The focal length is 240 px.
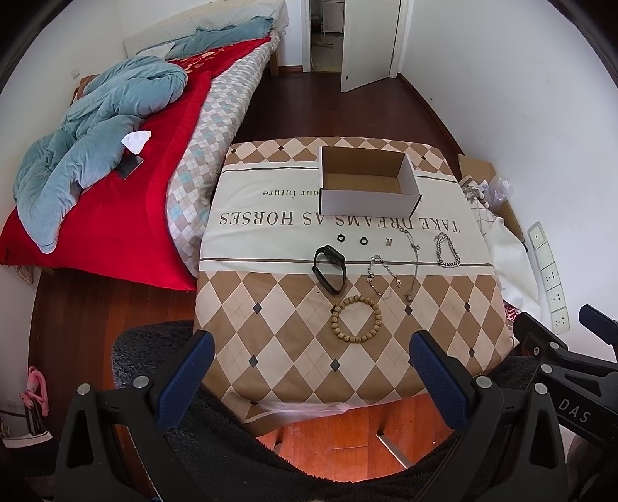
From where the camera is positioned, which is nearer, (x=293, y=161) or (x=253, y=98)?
(x=293, y=161)

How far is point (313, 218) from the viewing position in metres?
0.433

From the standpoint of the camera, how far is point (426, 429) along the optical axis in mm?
605

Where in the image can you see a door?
(367, 39)

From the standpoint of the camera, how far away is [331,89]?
156.1 cm

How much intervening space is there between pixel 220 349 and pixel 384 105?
1.873 meters

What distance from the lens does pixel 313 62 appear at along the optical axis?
190.7 centimetres

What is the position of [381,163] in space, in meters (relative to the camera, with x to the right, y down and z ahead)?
(0.148, -0.206, 0.453)

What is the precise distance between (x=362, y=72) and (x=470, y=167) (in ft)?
4.395

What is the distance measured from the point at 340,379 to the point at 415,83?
7.380 ft

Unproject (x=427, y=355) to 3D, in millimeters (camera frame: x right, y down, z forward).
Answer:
(51, 40, 89)

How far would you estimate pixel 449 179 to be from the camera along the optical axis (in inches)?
19.21

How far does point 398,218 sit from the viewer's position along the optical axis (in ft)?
1.419

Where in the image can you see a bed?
(116, 161)

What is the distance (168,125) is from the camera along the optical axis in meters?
0.530

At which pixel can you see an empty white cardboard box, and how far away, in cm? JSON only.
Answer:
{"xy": [369, 182], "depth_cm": 47.4}

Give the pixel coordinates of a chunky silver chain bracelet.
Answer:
(449, 251)

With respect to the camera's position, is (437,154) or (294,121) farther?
(294,121)

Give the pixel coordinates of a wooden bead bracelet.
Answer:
(355, 319)

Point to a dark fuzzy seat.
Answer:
(162,340)

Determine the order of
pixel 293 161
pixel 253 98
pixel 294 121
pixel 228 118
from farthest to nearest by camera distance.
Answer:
pixel 253 98
pixel 294 121
pixel 228 118
pixel 293 161

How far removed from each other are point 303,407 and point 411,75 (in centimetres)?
242.4

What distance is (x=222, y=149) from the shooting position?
1.869 feet
